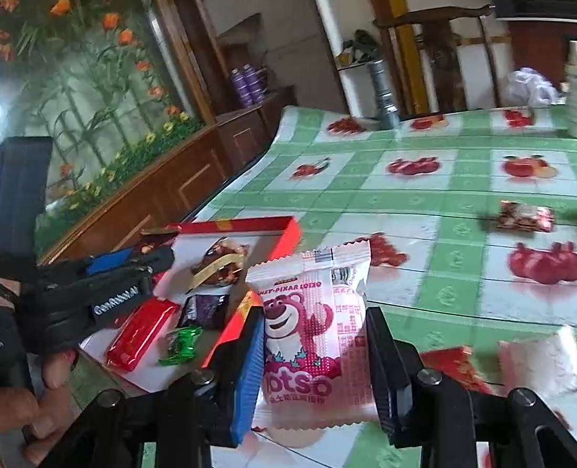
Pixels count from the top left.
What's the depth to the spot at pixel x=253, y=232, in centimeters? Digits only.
44.3
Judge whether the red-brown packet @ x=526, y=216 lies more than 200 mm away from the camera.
Yes.
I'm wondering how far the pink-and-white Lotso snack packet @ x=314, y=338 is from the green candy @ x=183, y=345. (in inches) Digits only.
8.9
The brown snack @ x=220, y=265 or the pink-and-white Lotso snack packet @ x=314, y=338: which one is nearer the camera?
pink-and-white Lotso snack packet
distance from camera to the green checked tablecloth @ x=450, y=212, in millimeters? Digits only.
348
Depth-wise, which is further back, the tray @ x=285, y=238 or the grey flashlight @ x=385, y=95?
grey flashlight
